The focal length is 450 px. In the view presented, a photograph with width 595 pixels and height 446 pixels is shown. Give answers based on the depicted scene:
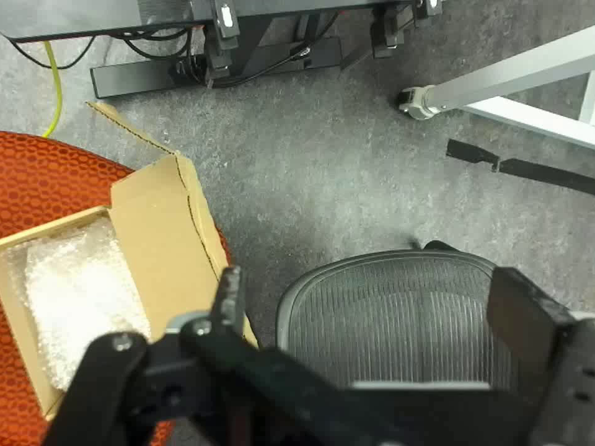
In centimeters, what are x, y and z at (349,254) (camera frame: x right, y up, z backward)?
(14.3, -8.9, -127.0)

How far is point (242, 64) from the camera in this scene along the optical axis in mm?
1023

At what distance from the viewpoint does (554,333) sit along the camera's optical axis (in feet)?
0.41

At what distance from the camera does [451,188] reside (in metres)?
1.34

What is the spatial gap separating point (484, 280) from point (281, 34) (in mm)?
773

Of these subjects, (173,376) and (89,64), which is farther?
(89,64)

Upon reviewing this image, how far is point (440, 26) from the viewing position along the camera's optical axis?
4.228 ft

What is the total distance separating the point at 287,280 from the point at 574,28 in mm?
1134

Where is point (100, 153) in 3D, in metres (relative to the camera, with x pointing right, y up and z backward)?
(-0.486, 0.173, -1.104)

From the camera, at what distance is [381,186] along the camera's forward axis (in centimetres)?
128.6

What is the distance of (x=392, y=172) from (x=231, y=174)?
45.1cm

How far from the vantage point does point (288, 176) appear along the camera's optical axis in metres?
1.22

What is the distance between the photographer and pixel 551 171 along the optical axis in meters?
1.41

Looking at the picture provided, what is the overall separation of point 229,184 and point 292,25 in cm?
44.2

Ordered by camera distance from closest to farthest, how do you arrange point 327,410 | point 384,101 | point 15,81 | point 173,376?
point 327,410 < point 173,376 < point 15,81 < point 384,101

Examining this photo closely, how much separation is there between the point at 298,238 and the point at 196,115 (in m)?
0.42

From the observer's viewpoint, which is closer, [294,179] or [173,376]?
[173,376]

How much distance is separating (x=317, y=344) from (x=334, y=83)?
73.5 cm

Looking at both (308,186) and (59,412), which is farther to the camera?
(308,186)

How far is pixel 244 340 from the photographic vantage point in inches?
4.29

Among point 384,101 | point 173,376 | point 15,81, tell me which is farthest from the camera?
point 384,101

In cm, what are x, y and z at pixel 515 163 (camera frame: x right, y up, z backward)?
(64.4, 17.6, -138.0)

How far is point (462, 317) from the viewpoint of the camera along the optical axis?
2.893 ft
